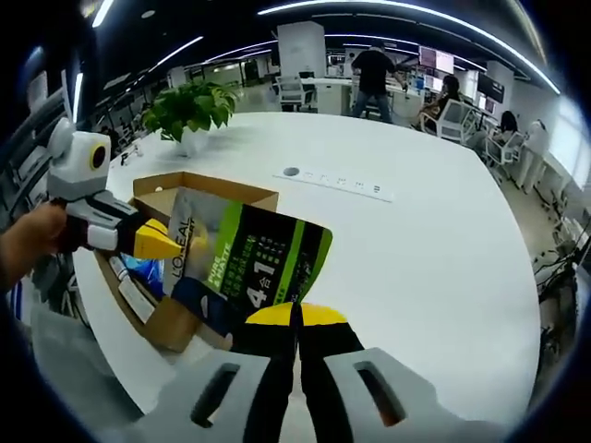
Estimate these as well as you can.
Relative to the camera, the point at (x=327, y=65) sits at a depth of 421.4 cm.
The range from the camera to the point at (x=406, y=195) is 38.7 cm.
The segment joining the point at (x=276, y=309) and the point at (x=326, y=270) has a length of 19.1 cm.
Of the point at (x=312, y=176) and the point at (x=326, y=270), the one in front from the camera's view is the point at (x=326, y=270).
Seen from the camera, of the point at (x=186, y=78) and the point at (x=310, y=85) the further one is the point at (x=186, y=78).
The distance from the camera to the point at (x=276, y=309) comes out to 9.8 cm.
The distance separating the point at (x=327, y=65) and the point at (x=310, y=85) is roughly 271.1 cm.
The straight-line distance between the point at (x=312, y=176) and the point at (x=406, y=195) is 22.8 cm.
